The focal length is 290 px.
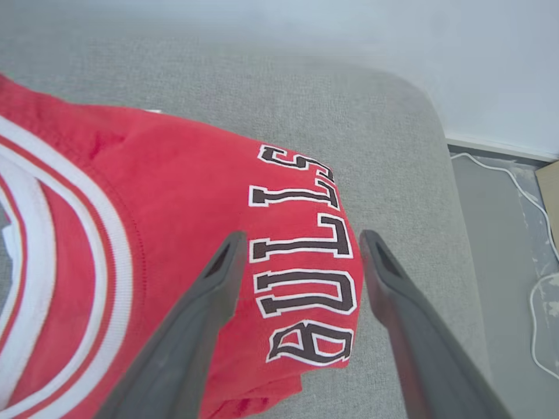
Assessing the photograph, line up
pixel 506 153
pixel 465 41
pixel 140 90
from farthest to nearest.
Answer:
1. pixel 506 153
2. pixel 465 41
3. pixel 140 90

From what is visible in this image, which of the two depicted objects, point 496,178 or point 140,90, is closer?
point 140,90

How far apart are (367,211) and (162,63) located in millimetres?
239

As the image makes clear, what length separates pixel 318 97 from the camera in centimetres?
31.1

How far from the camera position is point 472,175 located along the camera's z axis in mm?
856

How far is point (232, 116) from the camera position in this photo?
0.884 ft

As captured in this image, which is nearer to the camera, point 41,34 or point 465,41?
point 41,34

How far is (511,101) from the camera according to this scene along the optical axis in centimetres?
53.1

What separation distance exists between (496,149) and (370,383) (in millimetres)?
824

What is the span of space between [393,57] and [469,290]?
1.231 ft

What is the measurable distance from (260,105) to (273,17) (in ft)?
0.669

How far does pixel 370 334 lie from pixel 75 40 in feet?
1.200

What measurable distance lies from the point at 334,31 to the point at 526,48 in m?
0.315

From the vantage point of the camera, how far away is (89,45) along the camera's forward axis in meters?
0.266

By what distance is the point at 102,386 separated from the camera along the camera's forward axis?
13.9 centimetres

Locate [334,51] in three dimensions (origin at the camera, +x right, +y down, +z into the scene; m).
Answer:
(0.087, -0.252, 0.445)

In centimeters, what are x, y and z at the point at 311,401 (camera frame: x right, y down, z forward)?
(2.4, 14.5, 21.3)

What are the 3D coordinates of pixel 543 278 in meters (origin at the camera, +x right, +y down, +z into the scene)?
(0.820, 0.216, 0.791)

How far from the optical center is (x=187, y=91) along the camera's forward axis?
0.269 m

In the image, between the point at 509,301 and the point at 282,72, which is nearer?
the point at 282,72

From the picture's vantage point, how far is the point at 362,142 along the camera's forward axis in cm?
30.4

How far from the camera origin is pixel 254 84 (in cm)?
29.4

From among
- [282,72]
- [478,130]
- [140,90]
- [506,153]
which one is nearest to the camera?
[140,90]
